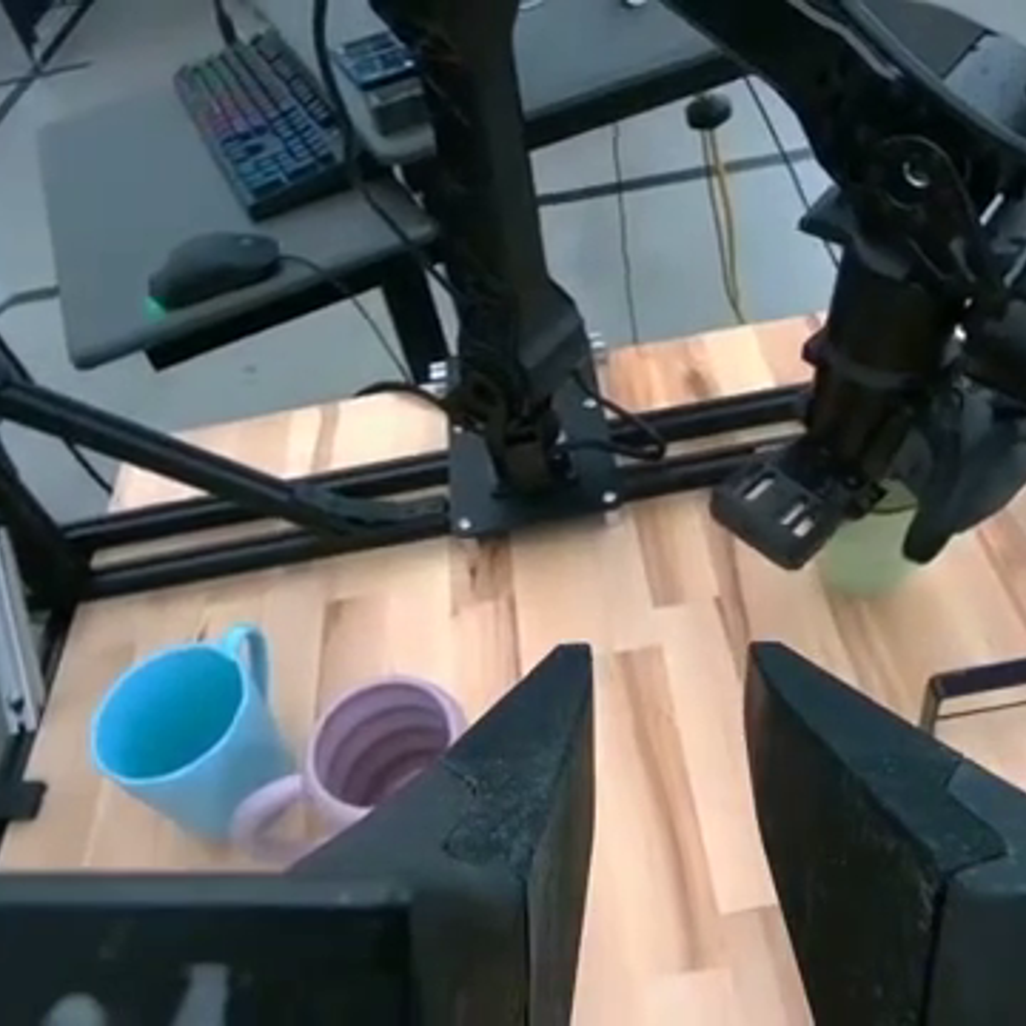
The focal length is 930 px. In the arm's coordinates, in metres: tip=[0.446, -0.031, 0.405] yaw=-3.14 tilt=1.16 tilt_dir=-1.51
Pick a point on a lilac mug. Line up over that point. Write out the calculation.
Lilac mug: at (386, 731)
Spot straight below the gripper: below the image
Error right in the image ~ -0.168 m
Error up in the image ~ 0.210 m
Image right, in the arm's axes = (cos(yaw), sin(yaw)) = (cos(-3.14), sin(-3.14)) = (-1.000, -0.002)
Image up, in the arm's axes = (-sin(yaw), cos(yaw)) = (0.002, -1.000)
Move = error right * image right + error up * image up = -0.168 * (-1.000, -0.002) + 0.210 * (0.002, -1.000) = (0.168, -0.210) m
Target = tip + move = (0.446, -0.031) + (0.168, -0.210) = (0.614, -0.241) m
Length of the move = sqrt(0.168**2 + (-0.210)**2) = 0.269 m
Lined up before the move (within 0.02 m)? 0.269 >= 0.02, so no
